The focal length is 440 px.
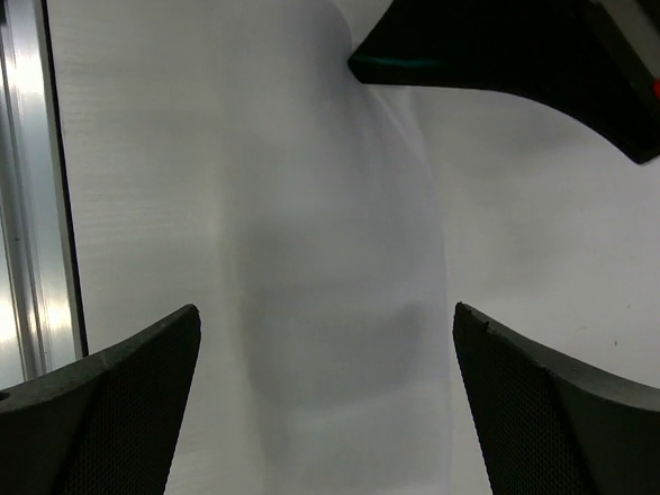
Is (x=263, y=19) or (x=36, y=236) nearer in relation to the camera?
(x=36, y=236)

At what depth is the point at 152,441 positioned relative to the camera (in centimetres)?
10.9

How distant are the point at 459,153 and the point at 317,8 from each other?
10.4 cm

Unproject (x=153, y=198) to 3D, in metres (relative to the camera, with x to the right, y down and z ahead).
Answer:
(-0.072, -0.020, 0.179)

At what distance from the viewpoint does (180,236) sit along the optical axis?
0.609ft

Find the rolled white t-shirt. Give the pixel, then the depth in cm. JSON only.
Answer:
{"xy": [332, 209], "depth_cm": 21.4}

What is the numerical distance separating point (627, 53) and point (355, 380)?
18.1cm

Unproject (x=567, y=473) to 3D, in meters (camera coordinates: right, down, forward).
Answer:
(0.043, 0.041, 0.079)

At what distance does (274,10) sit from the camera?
0.191 metres

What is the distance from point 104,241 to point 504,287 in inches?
8.71

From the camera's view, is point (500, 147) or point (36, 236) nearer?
point (36, 236)

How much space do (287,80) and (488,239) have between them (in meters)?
0.146

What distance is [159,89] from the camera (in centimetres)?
17.5

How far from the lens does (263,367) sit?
20.9 cm

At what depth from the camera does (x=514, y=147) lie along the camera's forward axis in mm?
259

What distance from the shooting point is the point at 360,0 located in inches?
8.13

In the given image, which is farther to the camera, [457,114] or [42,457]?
[457,114]

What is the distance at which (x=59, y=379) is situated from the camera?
0.086 m
